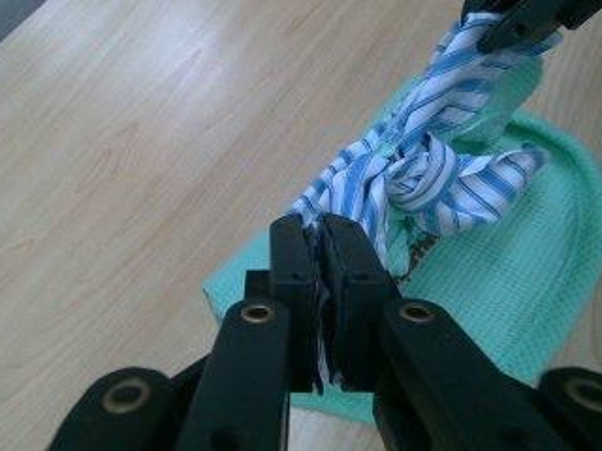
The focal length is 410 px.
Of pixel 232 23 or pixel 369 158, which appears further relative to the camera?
pixel 232 23

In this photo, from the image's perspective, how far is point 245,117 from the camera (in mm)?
252

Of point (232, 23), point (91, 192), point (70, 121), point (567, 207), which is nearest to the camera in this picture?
point (567, 207)

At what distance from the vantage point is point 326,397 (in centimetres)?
17.1

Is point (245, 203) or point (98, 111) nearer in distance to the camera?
point (245, 203)

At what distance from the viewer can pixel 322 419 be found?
17.2cm

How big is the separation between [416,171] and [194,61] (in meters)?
0.23

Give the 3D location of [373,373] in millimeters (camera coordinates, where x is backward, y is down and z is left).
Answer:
(-79, 28, -14)

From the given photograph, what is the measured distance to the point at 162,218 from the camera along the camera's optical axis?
227 mm

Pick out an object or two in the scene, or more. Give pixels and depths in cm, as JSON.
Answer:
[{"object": "blue-and-white striped cloth", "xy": [411, 173], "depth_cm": 10.8}]

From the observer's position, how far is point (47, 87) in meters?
0.29

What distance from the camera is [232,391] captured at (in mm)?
54

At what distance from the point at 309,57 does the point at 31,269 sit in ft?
0.71

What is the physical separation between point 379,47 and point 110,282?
215mm

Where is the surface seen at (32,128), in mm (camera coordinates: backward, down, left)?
(-276, -69, 192)

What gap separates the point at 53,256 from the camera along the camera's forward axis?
226mm

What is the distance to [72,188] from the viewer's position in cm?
24.6

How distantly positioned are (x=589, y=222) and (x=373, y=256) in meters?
0.15
